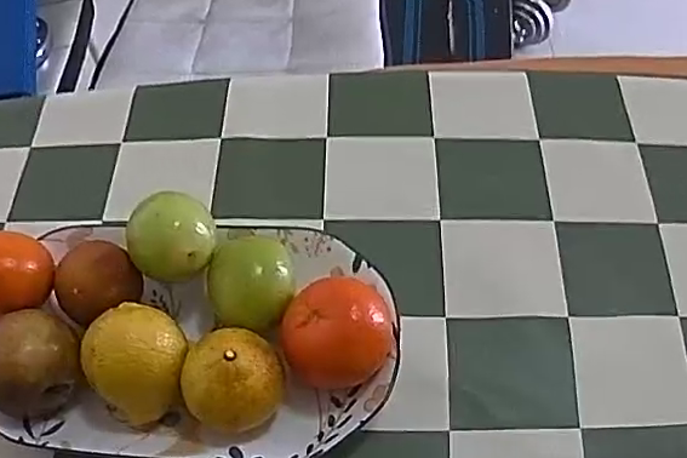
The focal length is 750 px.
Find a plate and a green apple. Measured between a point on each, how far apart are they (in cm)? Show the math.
Plate: pixel (310, 418), depth ≈ 41.9 cm
Green apple: pixel (250, 281), depth ≈ 42.3 cm
Gap in the image plane ≈ 8.5 cm
Depth gap = 42.3 - 41.9 = 0.4 cm
Distance = √(gap in the image plane² + depth gap²) = √(8.5² + 0.4²) = 8.5 cm
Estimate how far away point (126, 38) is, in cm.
108.0
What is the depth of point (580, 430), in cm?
40.6
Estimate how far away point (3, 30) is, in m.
0.979
